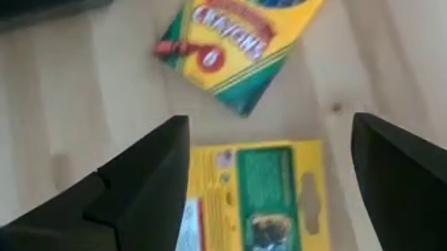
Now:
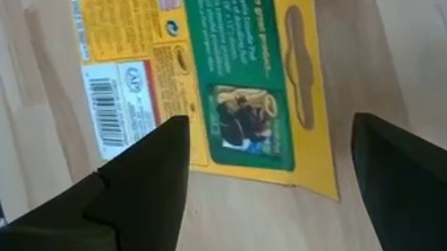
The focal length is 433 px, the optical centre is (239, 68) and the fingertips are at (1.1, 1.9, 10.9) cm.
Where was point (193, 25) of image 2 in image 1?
[241, 179]
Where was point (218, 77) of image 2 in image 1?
[254, 208]
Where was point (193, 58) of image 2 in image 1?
[238, 198]
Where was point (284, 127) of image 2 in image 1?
[295, 234]
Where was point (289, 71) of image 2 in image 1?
[301, 205]
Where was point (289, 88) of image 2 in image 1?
[300, 213]
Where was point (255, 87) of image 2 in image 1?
[278, 214]
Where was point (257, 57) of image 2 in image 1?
[281, 197]
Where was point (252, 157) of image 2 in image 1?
out of view
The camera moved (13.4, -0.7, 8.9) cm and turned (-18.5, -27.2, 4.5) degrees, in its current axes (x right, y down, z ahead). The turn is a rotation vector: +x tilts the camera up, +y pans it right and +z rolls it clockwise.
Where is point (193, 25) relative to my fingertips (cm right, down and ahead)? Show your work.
In image 1: (241, 179)
Lens distortion: small
Corrected for the turn = (241, 179) rotated by (18.5, 27.2, -4.5) degrees = (466, 30)
Parallax in x = 466 − 193 = 273 px
Pixels from centre = 466 − 239 = 227 px
Depth = (focal length × move right − pixels from centre × move ahead) / parallax = (433 × 13.4 − 227 × 8.9) / 273 = (5802.2 − 2020.3) / 273 = 3781.9 / 273 = 13.9 cm
Right of the camera = (x − centre x) × depth / focal length = (193 − 239) × 13.9 / 433 = -1.5 cm
Down from the camera = (y − centre y) × depth / focal length = (25 − 68) × 13.9 / 433 = -1.4 cm
Offset = (right, down, depth) − fingertips = (-1.5, -1.4, 13.9) − (1.1, 1.9, 10.9) = (-2.6, -3.3, 3.0) cm
Is that point where the fingertips would close? no
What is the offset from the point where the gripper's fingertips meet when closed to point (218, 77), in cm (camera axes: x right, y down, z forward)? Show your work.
In image 1: (254, 208)
Lens distortion: small
Corrected for the turn = (254, 208) rotated by (18.5, 27.2, -4.5) degrees = (482, 60)
Parallax in x = 482 − 218 = 264 px
Pixels from centre = 482 − 239 = 243 px
Depth = (focal length × move right − pixels from centre × move ahead) / parallax = (433 × 13.4 − 243 × 8.9) / 264 = (5802.2 − 2162.7) / 264 = 3639.5 / 264 = 13.8 cm
Right of the camera = (x − centre x) × depth / focal length = (218 − 239) × 13.8 / 433 = -0.7 cm
Down from the camera = (y − centre y) × depth / focal length = (77 − 68) × 13.8 / 433 = 0.3 cm
Offset = (right, down, depth) − fingertips = (-0.7, 0.3, 13.8) − (1.1, 1.9, 10.9) = (-1.8, -1.6, 2.9) cm
Is that point where the fingertips would close? no
